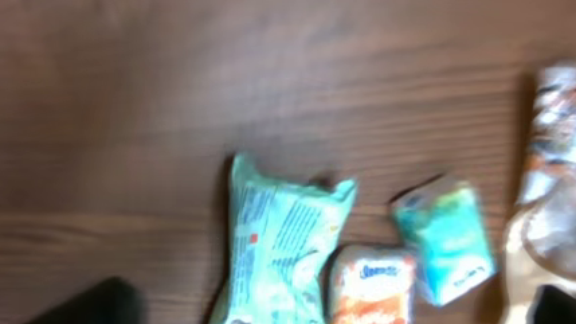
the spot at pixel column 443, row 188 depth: 29cm
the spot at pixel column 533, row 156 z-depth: 30cm
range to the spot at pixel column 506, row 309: 30cm
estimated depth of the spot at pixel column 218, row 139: 27cm
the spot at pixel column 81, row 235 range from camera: 26cm
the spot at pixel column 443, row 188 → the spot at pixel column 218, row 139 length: 15cm
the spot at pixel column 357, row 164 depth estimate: 29cm
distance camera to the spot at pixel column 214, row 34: 26cm
